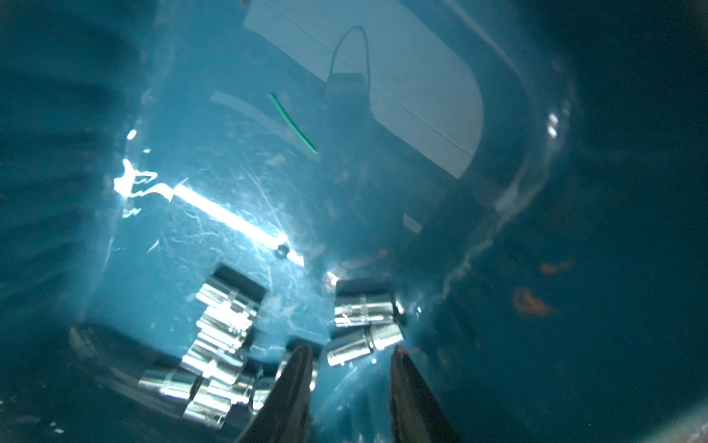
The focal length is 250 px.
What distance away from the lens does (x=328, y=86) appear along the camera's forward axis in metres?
0.086

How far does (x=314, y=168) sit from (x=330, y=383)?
10.6 centimetres

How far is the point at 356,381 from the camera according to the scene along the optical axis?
130mm

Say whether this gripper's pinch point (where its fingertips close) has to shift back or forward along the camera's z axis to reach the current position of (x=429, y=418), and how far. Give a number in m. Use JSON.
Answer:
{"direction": "back", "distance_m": 0.033}

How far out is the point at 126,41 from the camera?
7.5 centimetres

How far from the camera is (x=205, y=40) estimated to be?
0.081 metres

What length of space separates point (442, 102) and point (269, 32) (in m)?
0.062

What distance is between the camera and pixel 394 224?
104 mm

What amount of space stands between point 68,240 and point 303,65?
105 mm

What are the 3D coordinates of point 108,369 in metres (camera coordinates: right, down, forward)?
(-0.120, 0.071, 0.124)

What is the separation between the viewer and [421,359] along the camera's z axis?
11.6cm

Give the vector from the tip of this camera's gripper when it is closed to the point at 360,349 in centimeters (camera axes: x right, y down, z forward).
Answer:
(0.5, 0.6, 2.0)

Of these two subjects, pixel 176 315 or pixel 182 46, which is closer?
pixel 182 46

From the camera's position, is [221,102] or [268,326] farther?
[268,326]

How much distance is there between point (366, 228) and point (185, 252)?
0.260 feet

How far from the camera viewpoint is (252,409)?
130 mm

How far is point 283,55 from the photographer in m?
0.083

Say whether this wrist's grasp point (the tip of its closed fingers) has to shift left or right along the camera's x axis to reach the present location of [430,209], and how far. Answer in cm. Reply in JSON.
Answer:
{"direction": "right", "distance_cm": 3.3}

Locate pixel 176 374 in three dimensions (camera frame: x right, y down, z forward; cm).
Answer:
(-8.8, 7.5, 12.7)

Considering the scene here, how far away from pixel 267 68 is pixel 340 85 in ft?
0.082

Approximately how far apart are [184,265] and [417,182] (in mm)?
106

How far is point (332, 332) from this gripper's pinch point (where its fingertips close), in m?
0.029

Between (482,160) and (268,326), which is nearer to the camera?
(482,160)

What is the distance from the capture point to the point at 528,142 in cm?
9.4

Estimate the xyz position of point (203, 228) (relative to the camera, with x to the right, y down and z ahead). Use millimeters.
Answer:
(-61, 4, 104)
